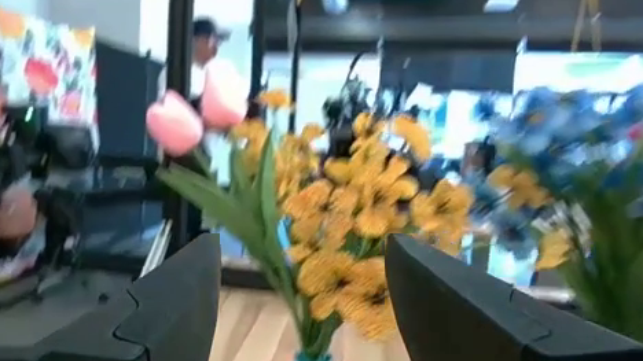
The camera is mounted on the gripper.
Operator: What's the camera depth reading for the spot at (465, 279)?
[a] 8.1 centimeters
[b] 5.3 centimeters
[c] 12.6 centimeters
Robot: [a] 8.1 centimeters
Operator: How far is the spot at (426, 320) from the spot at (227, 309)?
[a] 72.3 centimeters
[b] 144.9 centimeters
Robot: [a] 72.3 centimeters
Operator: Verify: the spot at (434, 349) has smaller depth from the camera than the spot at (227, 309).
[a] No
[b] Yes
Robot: [b] Yes
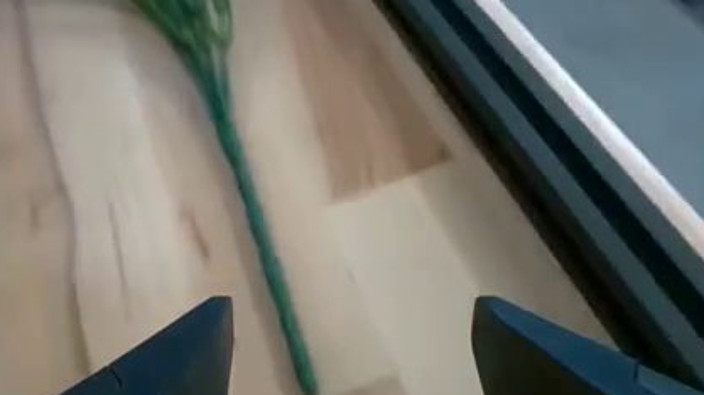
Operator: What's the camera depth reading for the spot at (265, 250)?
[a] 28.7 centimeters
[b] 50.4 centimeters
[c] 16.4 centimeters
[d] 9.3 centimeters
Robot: [c] 16.4 centimeters
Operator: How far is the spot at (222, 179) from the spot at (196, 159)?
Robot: 1.4 centimeters.
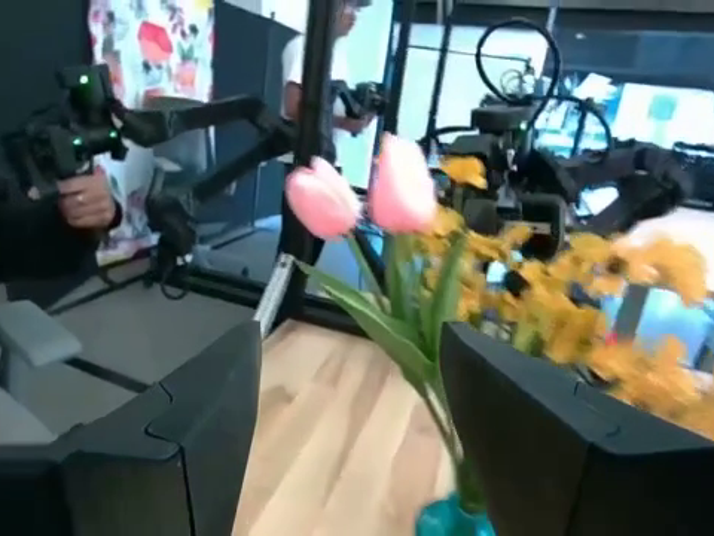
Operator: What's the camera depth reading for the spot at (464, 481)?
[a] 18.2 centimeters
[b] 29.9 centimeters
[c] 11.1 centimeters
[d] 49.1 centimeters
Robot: [b] 29.9 centimeters
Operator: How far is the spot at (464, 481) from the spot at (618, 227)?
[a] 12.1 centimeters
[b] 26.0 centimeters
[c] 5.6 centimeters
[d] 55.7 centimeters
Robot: [d] 55.7 centimeters
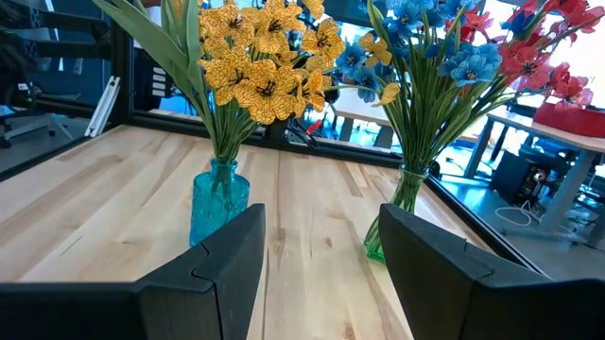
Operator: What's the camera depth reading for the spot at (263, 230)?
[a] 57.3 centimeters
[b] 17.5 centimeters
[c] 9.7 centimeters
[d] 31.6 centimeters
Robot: [c] 9.7 centimeters
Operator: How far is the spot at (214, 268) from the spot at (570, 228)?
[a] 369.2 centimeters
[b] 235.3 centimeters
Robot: [a] 369.2 centimeters
